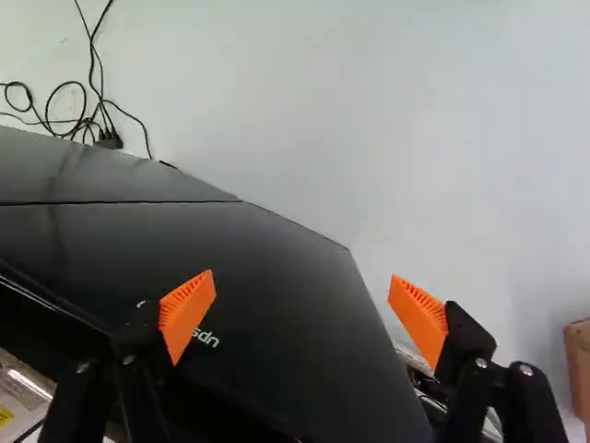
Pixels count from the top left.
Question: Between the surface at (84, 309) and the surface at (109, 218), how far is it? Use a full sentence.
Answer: The direct distance between the surface at (109, 218) and the surface at (84, 309) works out to 6.9 inches.

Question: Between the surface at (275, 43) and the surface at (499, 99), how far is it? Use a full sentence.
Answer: The direct distance between the surface at (499, 99) and the surface at (275, 43) works out to 33.4 inches.

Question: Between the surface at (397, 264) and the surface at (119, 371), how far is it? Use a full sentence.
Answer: The direct distance between the surface at (119, 371) and the surface at (397, 264) works out to 35.8 inches.

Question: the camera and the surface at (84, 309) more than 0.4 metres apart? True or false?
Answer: false

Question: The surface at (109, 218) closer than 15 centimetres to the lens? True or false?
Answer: false

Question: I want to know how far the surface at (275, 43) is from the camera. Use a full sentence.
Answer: The surface at (275, 43) sits 32.7 inches from the camera.

